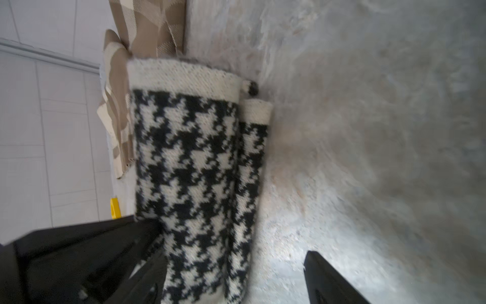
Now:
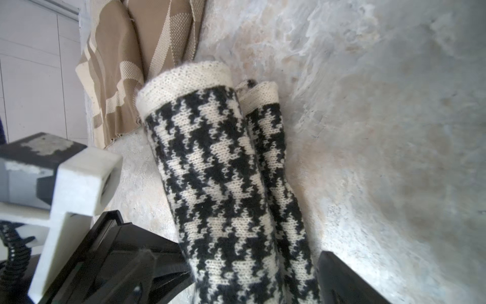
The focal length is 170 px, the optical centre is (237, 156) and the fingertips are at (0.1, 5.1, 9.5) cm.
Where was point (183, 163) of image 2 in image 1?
[156, 154]
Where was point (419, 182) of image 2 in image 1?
[379, 135]
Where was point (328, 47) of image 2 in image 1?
[279, 36]
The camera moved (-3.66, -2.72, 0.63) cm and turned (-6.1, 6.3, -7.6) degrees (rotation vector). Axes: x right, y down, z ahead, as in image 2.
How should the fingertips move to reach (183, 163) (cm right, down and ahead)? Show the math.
Match in image 1: (156, 154)
Lens distortion: small
Without the rotation = (156, 154) rotated by (6.1, -6.3, 7.6) degrees = (133, 122)
Disparity in x = 133 − 183 = -50 px
Pixels from centre = 133 − 237 = -104 px
Depth = (focal length × move right − pixels from centre × move ahead) ÷ disparity = (170 × (-3.66) − (-104) × 0.63) ÷ (-50) = (-622.2 − (-65.52)) ÷ (-50) = -556.68 ÷ (-50) = 11.1 cm
Right of the camera = (x − centre x) × depth ÷ focal length = (183 − 237) × 11.1 ÷ 170 = -3.5 cm
Down from the camera = (y − centre y) × depth ÷ focal length = (163 − 156) × 11.1 ÷ 170 = 0.5 cm
Offset = (right, down, depth) − fingertips = (-3.5, 0.5, 11.1) − (0.1, 5.1, 9.5) = (-3.6, -4.6, 1.6) cm
Between the fingers? no
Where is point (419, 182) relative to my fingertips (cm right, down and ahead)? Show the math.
Match in image 1: (379, 135)
Lens distortion: small
Without the rotation = (379, 135) rotated by (6.1, -6.3, 7.6) degrees = (354, 135)
Disparity in x = 354 − 419 = -65 px
Pixels from centre = 354 − 237 = 117 px
Depth = (focal length × move right − pixels from centre × move ahead) ÷ disparity = (170 × (-3.66) − 117 × 0.63) ÷ (-65) = (-622.2 − 73.71) ÷ (-65) = -695.91 ÷ (-65) = 10.7 cm
Right of the camera = (x − centre x) × depth ÷ focal length = (419 − 237) × 10.7 ÷ 170 = 11.5 cm
Down from the camera = (y − centre y) × depth ÷ focal length = (182 − 156) × 10.7 ÷ 170 = 1.6 cm
Offset = (right, down, depth) − fingertips = (11.5, 1.6, 10.7) − (0.1, 5.1, 9.5) = (11.4, -3.5, 1.2) cm
Between the fingers? no
